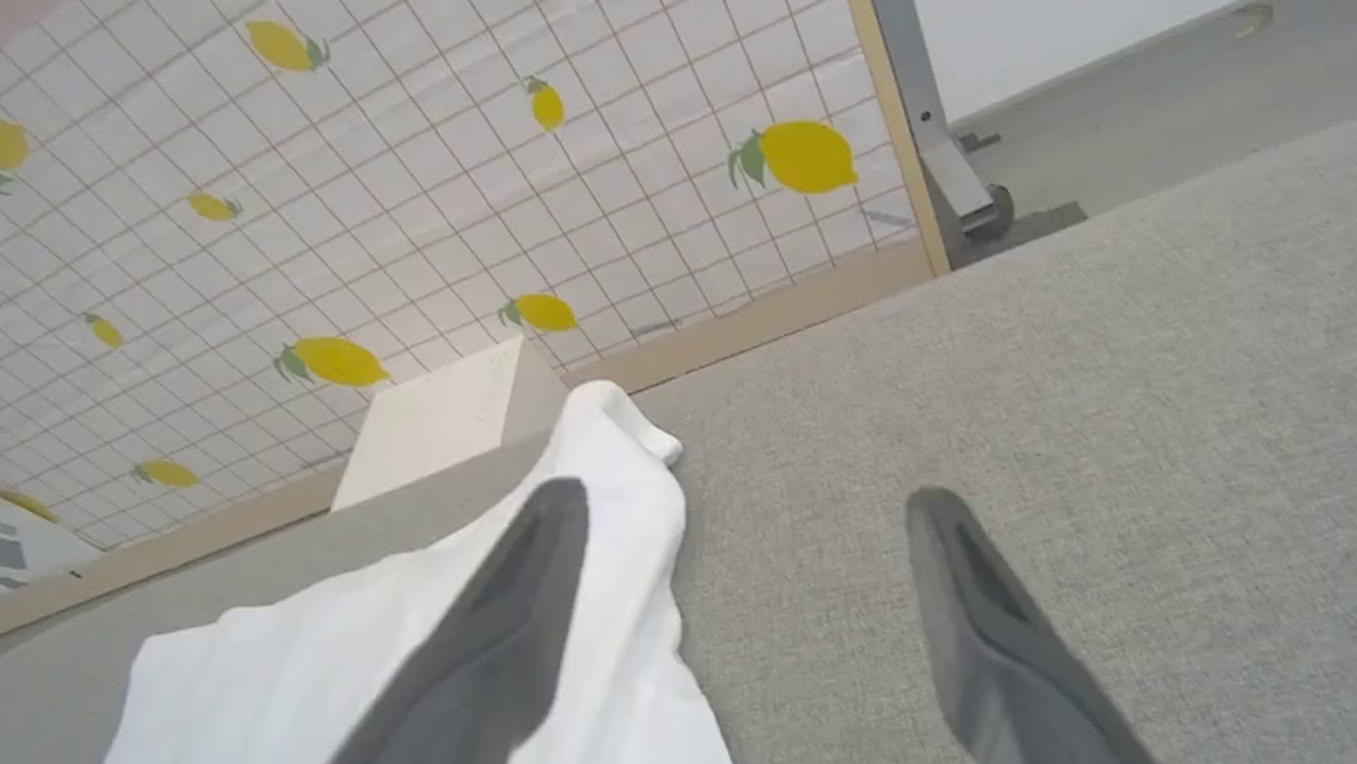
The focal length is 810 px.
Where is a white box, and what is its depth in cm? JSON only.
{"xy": [480, 404], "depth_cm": 88.2}
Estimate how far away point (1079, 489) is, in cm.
24.6
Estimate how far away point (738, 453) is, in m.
0.328
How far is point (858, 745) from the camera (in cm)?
21.9
